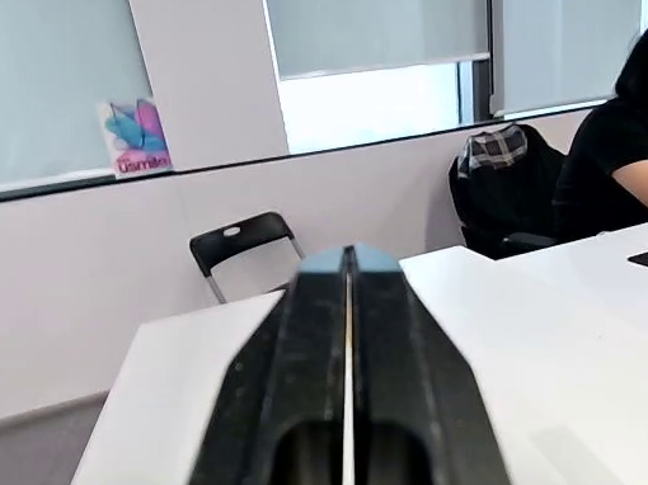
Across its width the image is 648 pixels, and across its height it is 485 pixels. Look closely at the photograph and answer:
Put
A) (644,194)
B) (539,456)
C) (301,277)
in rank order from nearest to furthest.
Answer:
(301,277) → (539,456) → (644,194)

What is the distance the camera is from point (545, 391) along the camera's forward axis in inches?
14.72

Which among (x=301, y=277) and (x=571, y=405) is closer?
(x=301, y=277)

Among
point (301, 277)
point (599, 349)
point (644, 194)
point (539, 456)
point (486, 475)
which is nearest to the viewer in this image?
point (486, 475)

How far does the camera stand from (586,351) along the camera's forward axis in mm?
418

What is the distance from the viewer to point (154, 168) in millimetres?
1559

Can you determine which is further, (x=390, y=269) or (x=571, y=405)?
(x=571, y=405)

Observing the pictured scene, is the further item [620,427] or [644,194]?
[644,194]

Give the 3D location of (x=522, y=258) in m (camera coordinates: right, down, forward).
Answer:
(0.354, 0.028, 0.677)

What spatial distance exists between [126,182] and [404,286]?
1.57 m

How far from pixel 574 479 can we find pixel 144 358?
554 millimetres

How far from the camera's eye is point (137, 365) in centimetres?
57.9

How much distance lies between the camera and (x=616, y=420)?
1.073 feet

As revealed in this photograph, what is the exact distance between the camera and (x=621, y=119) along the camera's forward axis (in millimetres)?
870

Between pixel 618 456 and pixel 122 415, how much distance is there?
510 millimetres

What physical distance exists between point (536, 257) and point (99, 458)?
27.37 inches

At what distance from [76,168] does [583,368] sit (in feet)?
5.62

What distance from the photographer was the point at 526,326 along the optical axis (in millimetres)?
477

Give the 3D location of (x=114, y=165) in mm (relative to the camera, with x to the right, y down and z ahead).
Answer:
(-812, -299, 1534)

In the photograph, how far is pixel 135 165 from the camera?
1.54 metres

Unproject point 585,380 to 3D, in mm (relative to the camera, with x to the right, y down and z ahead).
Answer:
(262, 139, 379)

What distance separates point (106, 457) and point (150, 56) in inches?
54.37

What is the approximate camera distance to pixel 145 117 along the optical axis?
1.51 meters
